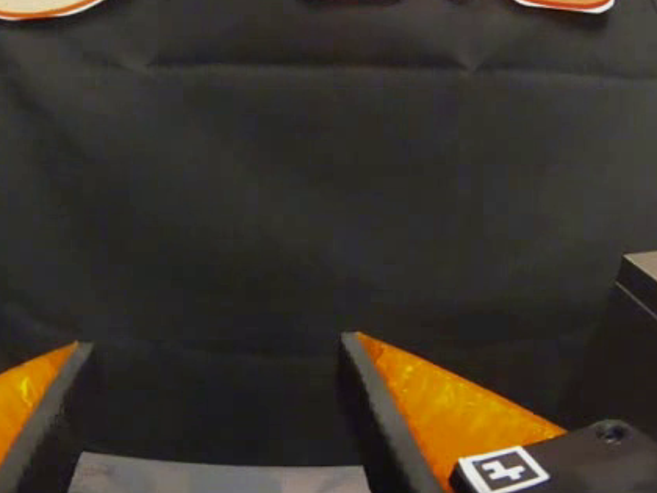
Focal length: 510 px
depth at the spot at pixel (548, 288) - 62.0 cm.
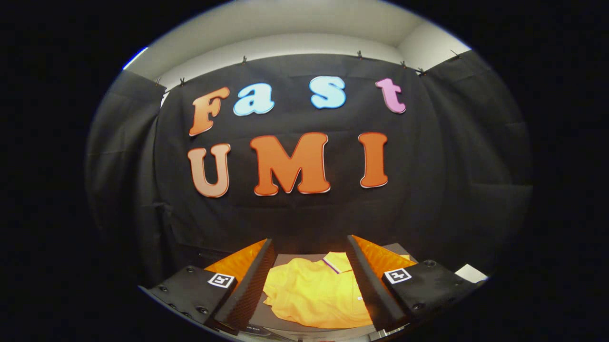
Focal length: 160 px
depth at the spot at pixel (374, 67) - 75.2 cm.
